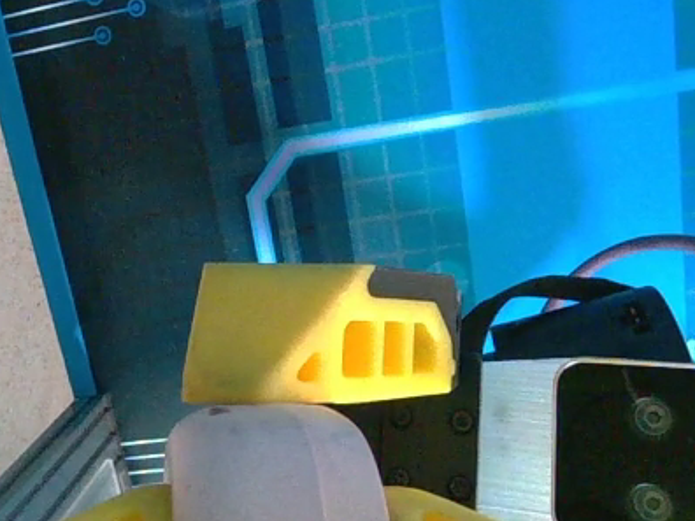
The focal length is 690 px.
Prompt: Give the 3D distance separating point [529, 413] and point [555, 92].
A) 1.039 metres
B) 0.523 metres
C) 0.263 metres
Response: B

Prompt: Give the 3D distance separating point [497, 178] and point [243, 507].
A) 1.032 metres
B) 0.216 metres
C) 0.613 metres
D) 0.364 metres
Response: C

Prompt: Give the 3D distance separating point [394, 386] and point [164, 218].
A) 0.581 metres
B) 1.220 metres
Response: A

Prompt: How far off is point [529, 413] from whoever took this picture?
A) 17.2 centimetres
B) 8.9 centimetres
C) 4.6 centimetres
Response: A

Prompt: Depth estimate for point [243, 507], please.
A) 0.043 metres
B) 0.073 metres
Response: B

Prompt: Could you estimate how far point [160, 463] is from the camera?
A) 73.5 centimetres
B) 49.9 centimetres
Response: A

